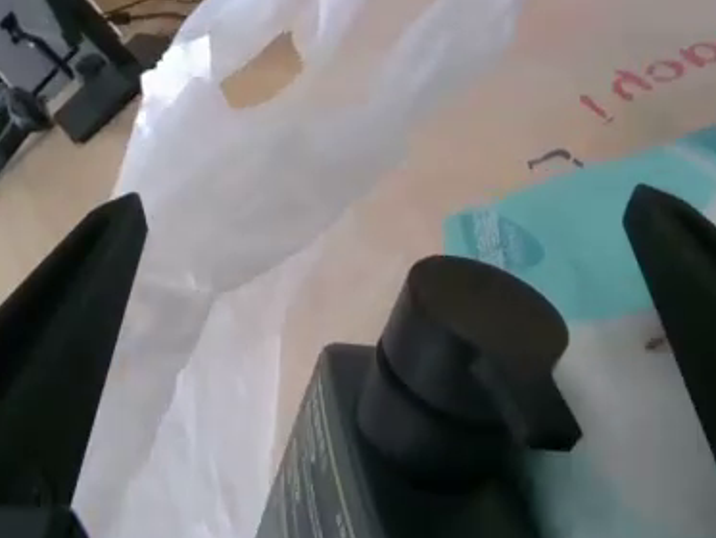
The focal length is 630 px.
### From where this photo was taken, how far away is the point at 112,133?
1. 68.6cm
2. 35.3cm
1.

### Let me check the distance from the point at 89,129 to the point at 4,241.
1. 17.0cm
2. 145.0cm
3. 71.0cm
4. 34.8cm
1.

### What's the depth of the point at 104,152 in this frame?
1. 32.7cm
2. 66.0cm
2.

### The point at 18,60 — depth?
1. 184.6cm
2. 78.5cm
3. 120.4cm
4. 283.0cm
3.

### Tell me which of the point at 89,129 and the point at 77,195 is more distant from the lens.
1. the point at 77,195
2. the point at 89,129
2.

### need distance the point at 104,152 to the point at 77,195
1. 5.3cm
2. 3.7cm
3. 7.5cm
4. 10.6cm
3.

